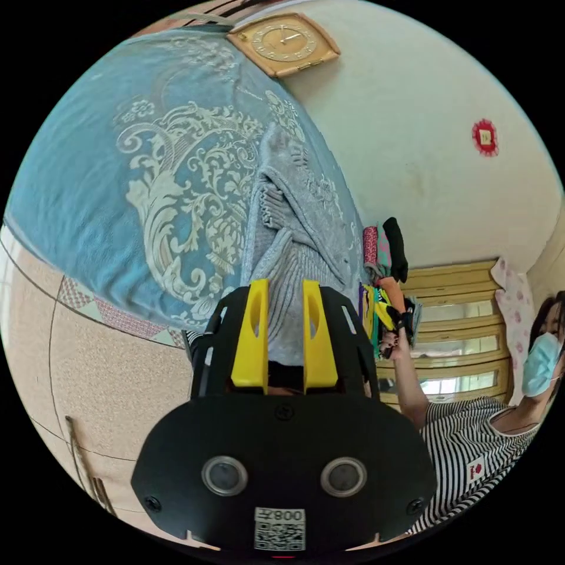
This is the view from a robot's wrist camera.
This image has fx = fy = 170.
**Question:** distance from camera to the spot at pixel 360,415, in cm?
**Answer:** Around 4.4 cm.

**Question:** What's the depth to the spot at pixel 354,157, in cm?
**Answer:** Around 81.3 cm.

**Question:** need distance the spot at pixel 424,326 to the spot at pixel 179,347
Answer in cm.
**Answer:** Around 228.0 cm.

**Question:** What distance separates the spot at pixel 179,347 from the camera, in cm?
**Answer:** Around 67.7 cm.

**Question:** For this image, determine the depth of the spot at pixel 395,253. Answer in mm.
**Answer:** Around 1053 mm.

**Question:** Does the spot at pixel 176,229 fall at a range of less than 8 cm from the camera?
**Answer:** No.

